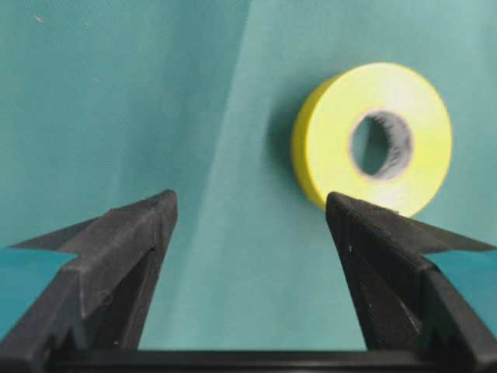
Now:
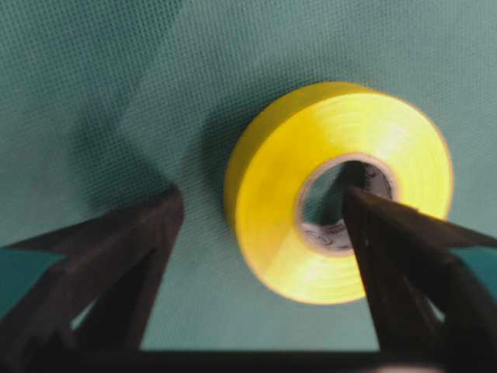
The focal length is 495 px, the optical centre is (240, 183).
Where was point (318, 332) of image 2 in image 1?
hidden
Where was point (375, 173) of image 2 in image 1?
[392, 122]
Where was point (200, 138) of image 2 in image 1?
[268, 133]
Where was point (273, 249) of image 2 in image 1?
[343, 189]
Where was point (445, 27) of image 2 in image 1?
[406, 16]
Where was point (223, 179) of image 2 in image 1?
[291, 159]
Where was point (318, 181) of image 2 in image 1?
[357, 144]
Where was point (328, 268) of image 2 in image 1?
[386, 196]
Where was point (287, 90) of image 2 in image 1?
[316, 85]
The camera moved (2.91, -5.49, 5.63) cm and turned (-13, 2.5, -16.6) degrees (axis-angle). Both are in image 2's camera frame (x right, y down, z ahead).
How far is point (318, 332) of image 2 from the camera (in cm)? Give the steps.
In image 1: hidden, so can't triangulate
Depth by eye: about 20.1 cm
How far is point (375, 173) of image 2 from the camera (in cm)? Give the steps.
In image 1: (392, 122)
Lens distortion: small
Corrected for the turn = (392, 122) rotated by (13, -2.5, 16.6) degrees = (403, 52)
Shift in y = 52 - 173 = -121 px
Pixels from centre = 52 - 183 = -131 px
Depth = (focal length * move down - pixels from centre * move ahead) / shift = (495 * (-5.49) - (-131) * 5.63) / (-121) = (-2717.55 - (-737.53)) / (-121) = -1980.02 / (-121) = 16.4 cm
